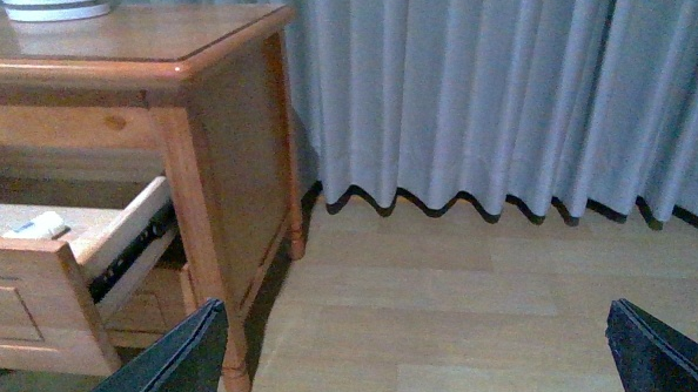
Input: does the drawer at (64, 285) fall within 660 mm of gripper tips
Answer yes or no.
Output: yes
